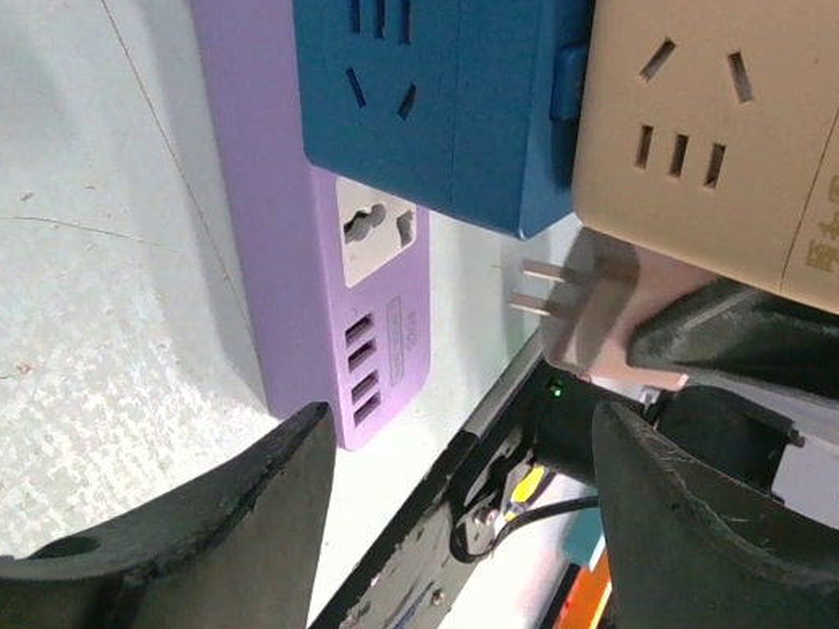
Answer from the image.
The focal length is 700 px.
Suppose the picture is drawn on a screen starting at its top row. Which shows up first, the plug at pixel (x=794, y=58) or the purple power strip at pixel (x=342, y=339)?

the plug

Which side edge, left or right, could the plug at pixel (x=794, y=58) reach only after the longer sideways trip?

left

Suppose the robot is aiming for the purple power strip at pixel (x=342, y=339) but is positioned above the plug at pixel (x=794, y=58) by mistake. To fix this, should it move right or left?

left

